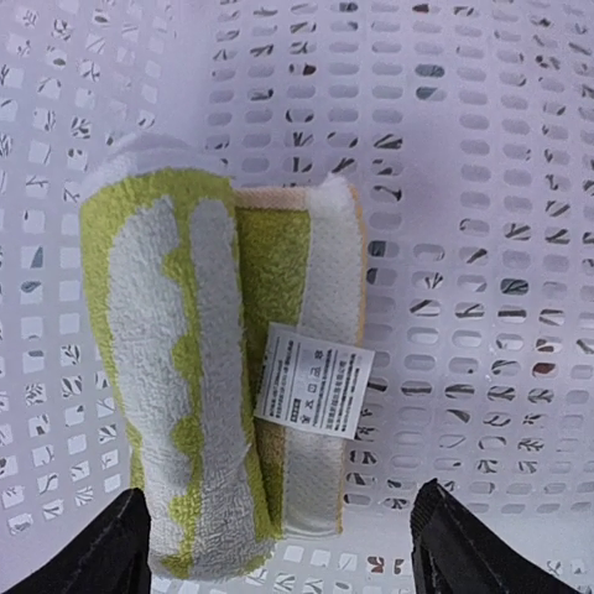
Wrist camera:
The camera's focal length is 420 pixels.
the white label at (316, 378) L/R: right
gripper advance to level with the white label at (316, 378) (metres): 0.037
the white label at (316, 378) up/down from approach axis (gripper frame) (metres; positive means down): -0.013
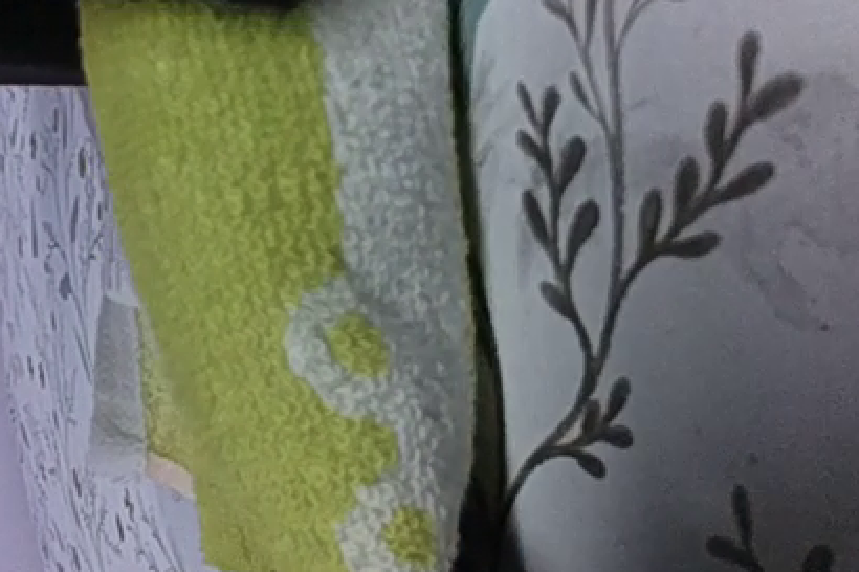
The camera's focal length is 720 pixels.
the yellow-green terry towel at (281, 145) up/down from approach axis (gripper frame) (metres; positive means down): -0.060
